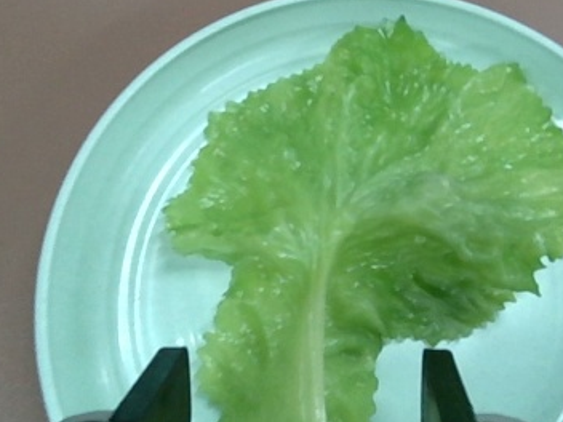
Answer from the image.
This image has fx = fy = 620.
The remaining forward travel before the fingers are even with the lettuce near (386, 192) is 18 mm.
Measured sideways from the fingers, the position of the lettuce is 23 mm right.
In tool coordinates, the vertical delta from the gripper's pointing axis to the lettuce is 54 mm up.
